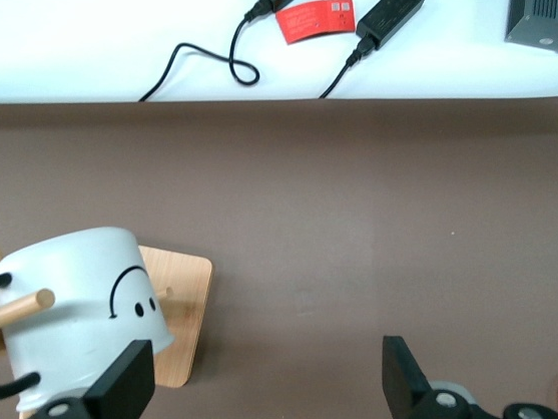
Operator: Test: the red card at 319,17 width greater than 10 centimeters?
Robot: no
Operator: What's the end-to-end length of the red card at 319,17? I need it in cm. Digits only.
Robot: 11.2
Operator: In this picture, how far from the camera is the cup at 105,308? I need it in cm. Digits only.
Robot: 23.0
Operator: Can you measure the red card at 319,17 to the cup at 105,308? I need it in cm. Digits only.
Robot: 51.6
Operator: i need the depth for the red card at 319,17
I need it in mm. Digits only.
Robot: 586
